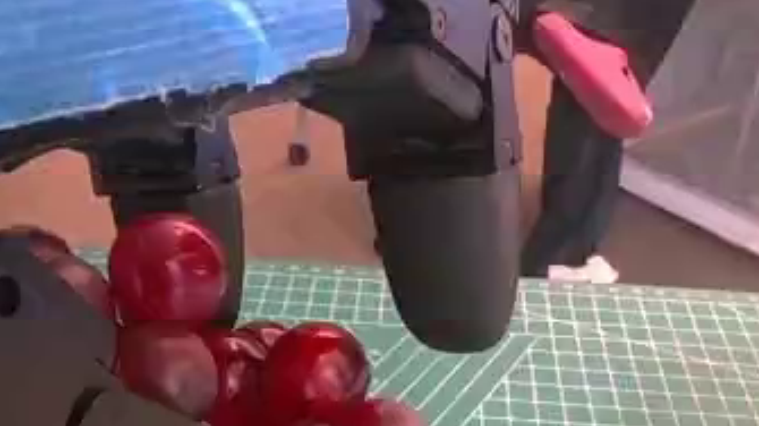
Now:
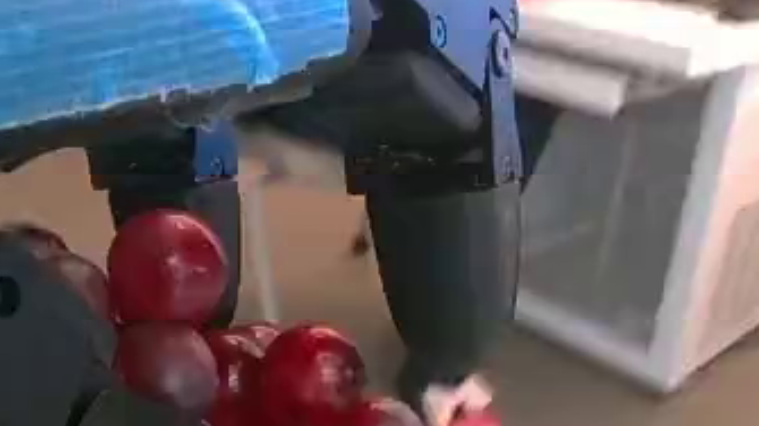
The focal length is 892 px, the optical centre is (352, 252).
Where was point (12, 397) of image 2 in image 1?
on the gripper
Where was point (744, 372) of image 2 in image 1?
out of view
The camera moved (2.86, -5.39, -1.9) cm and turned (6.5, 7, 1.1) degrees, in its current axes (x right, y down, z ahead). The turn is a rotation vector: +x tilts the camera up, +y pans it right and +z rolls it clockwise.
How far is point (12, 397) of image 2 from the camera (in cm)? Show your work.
In image 1: it moves with the camera, so can't triangulate
Depth by eye ≈ 8.4 cm
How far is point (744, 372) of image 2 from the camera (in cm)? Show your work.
In image 1: out of view, so can't triangulate
Depth by eye ≈ 203.7 cm
